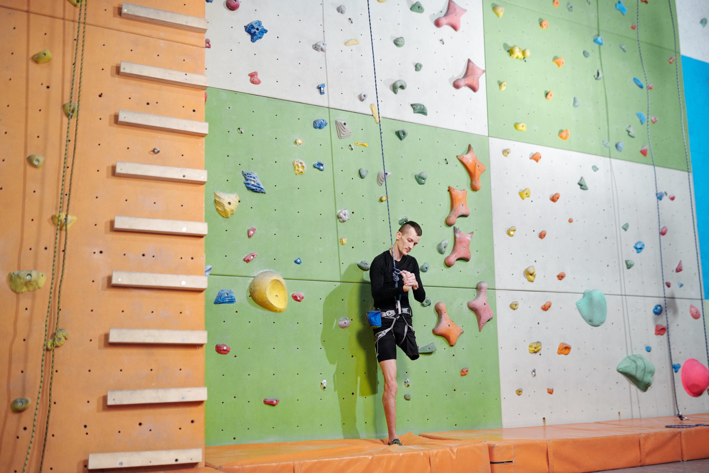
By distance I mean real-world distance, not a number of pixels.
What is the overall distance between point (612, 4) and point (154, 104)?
16.6ft

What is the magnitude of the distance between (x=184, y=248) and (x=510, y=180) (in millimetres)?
3139

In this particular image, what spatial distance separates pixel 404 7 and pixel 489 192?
162cm

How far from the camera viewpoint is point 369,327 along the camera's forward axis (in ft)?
13.2

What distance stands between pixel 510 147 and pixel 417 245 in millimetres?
1357

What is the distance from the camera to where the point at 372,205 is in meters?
4.20

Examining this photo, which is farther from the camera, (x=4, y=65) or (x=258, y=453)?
(x=258, y=453)

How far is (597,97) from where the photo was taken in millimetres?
5605

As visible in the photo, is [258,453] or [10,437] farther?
[258,453]

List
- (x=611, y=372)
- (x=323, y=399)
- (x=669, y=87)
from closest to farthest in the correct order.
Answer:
(x=323, y=399)
(x=611, y=372)
(x=669, y=87)

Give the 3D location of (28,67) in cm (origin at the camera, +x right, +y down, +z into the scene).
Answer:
(-142, -73, 253)

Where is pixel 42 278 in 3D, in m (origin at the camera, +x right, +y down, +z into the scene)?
(-1.27, 0.17, 2.37)

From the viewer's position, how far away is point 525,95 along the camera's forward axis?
516cm

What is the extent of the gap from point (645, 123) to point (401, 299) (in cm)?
376

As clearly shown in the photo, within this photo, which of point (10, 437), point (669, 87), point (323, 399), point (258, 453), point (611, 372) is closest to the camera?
point (10, 437)

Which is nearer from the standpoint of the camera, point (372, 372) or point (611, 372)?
point (372, 372)

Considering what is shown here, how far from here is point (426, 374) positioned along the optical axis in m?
4.18

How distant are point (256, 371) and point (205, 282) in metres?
1.14

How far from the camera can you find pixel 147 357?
2.48 metres

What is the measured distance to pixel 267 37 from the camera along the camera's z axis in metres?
3.99

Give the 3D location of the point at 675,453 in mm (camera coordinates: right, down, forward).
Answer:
(2228, 1503, 4039)

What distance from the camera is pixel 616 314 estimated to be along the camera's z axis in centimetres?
529

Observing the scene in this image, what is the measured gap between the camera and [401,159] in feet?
14.4
